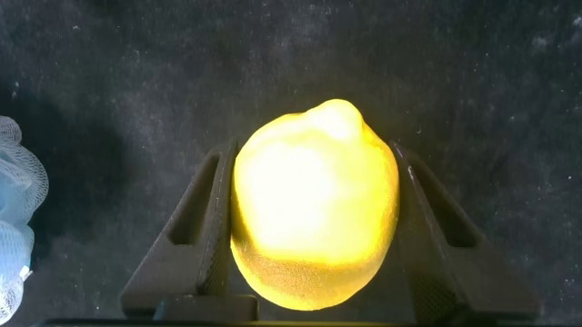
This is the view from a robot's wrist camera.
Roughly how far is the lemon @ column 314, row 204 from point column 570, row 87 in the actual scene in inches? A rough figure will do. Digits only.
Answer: 4
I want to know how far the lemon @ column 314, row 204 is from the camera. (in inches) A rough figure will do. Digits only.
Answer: 4
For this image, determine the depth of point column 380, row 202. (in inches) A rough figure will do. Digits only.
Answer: 4
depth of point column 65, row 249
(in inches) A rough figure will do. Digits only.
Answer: 7
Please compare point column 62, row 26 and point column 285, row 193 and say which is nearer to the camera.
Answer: point column 285, row 193
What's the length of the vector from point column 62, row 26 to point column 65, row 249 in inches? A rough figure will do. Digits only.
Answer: 5
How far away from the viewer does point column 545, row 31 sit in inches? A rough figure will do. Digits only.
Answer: 4
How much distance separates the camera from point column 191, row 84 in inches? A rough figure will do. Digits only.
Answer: 5
